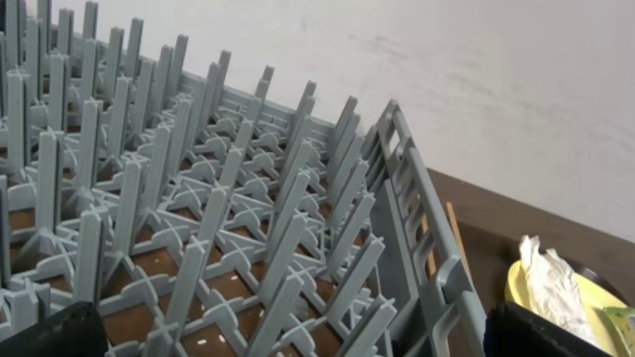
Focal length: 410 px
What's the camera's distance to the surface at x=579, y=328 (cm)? 39.8 centimetres
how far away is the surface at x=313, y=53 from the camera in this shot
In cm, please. 57.0 centimetres
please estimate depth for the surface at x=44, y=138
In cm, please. 23.4 centimetres
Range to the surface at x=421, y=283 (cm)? 29.6 centimetres
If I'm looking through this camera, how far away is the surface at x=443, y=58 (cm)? 57.1 centimetres
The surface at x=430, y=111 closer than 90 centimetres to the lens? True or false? True
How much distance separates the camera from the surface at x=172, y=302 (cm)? 22.1 centimetres
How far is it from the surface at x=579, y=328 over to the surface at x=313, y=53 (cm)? 43.9 centimetres
